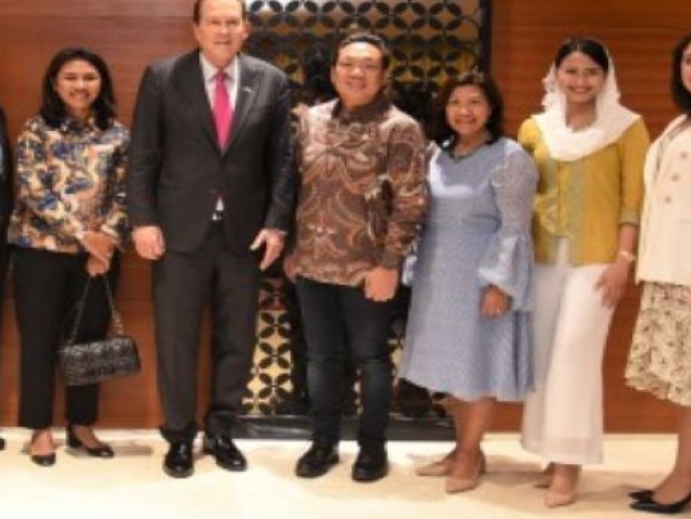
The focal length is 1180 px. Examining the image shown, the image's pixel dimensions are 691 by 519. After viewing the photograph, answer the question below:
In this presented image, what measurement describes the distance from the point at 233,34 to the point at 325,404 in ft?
4.66

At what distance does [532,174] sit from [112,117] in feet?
5.30

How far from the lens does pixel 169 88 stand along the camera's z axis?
4266 mm

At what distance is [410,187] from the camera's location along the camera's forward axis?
4.23 m

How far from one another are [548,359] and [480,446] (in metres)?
0.44

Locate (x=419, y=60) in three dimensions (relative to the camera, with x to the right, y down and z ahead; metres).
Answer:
(0.31, -0.86, 5.14)

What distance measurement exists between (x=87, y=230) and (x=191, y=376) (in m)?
0.67

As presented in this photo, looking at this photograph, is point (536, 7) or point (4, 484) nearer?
point (4, 484)

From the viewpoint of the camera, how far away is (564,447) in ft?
13.8

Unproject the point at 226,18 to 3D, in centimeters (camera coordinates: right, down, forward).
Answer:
(-43, -88, 424)

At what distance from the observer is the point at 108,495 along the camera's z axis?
404 centimetres

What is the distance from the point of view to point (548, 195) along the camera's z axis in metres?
4.27

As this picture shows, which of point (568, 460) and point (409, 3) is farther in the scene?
point (409, 3)

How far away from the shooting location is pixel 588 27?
517 centimetres

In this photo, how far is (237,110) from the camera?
4288mm

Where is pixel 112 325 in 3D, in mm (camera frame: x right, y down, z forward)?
(-906, 260, 4542)

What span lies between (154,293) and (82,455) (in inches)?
27.7

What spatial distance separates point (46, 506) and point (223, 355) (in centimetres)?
88

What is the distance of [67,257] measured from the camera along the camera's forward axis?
4.40 metres

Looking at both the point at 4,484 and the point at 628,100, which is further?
the point at 628,100

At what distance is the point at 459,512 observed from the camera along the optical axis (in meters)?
4.08
